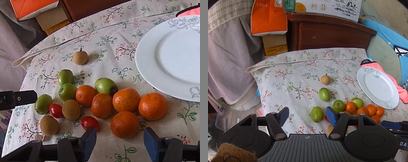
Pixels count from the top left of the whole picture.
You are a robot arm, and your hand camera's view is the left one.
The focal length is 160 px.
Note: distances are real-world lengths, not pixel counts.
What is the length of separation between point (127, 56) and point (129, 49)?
0.019 metres

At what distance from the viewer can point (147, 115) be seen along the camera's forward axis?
0.168m

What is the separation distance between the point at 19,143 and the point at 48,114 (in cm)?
7.4

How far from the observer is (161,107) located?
6.42 inches

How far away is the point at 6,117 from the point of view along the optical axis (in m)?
0.745

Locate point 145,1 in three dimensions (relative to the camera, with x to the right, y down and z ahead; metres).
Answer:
(0.108, -0.204, 0.369)

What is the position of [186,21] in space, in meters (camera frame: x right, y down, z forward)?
(0.159, -0.116, 0.265)

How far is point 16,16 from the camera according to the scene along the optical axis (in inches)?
19.75

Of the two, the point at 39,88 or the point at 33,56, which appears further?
the point at 33,56

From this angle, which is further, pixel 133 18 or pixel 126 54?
pixel 133 18

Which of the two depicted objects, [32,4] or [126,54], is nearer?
[126,54]

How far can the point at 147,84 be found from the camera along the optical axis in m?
0.220

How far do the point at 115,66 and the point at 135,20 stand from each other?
0.167 metres

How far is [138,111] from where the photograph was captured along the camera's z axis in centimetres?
19.6

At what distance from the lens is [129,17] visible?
1.260 ft

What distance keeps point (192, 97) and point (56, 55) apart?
320mm

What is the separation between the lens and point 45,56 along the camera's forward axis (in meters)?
0.407
